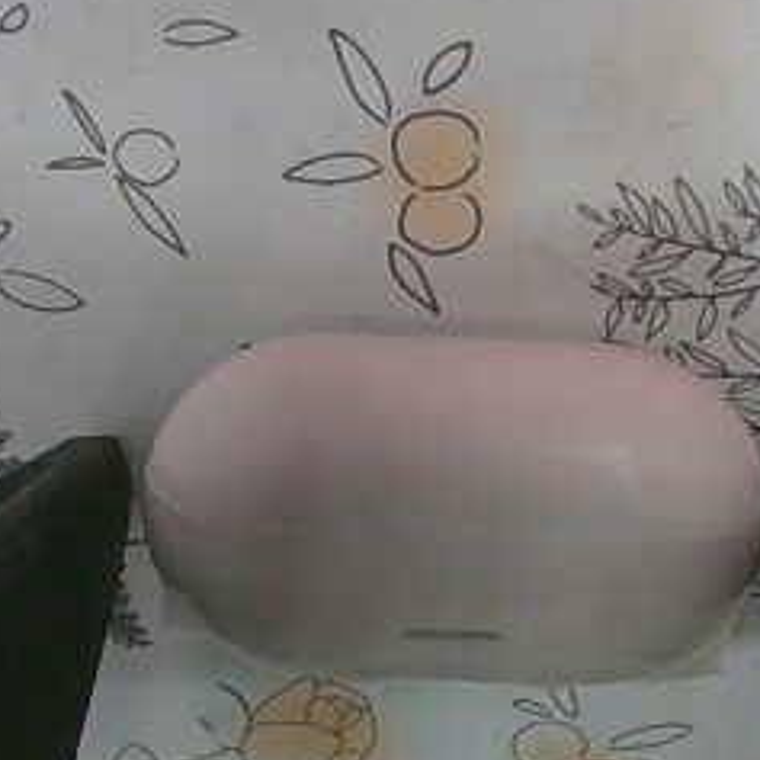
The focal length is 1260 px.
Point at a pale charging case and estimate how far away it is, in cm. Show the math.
Position in the image: (456, 456)
Opposite edges: (448, 677), (462, 334)
Apparent size = sqrt((462 - 448)**2 + (677 - 334)**2) = 343 px
Actual size ~ 3.7 cm
Distance from the camera = focal length * actual size / apparent size = 1260 * 3.7 / 343 = 13.6 cm
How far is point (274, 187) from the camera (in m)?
0.14
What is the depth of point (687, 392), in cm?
13.3
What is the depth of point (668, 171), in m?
0.14
